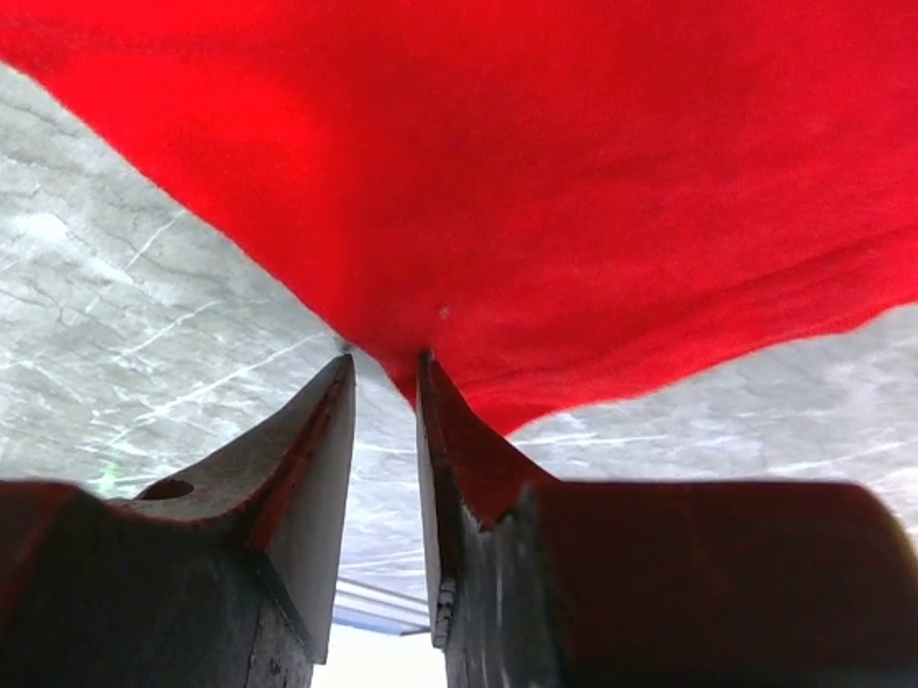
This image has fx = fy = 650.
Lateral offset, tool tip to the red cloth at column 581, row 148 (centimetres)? right: 3.3
